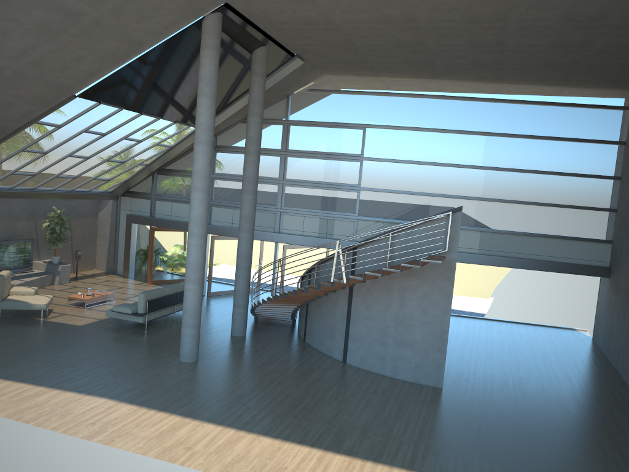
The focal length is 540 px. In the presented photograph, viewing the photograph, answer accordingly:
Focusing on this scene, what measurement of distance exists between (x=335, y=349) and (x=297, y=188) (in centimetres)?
624

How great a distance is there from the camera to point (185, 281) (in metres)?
11.0

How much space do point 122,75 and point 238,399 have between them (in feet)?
23.2

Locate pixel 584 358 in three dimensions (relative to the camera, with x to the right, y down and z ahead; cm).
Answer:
(694, 315, 1401)

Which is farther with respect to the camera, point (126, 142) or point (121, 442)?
point (126, 142)

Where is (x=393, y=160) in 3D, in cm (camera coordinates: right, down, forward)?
(232, -223, 1601)

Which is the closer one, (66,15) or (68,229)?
(66,15)

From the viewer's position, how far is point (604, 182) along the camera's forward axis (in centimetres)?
1526

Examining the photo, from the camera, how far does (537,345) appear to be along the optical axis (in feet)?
49.2

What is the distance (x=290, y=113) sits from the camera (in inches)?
661

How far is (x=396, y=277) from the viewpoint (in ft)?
36.4

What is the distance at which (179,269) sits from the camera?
19.3m

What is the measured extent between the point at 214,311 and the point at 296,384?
5.80 m

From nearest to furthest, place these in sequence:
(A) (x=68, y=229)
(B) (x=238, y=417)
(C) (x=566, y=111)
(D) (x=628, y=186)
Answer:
(B) (x=238, y=417)
(D) (x=628, y=186)
(C) (x=566, y=111)
(A) (x=68, y=229)

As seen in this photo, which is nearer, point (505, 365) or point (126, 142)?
point (505, 365)

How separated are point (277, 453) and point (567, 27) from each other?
29.7 feet

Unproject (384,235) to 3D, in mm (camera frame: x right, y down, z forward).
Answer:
(1432, -19, 11088)

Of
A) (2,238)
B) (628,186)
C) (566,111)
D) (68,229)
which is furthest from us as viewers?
(68,229)

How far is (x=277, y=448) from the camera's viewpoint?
776 cm

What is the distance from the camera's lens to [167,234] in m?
18.8

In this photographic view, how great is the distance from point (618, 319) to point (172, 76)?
1231 centimetres

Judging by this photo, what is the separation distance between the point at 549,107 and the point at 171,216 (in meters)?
12.4

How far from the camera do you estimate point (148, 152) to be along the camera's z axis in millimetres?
16715
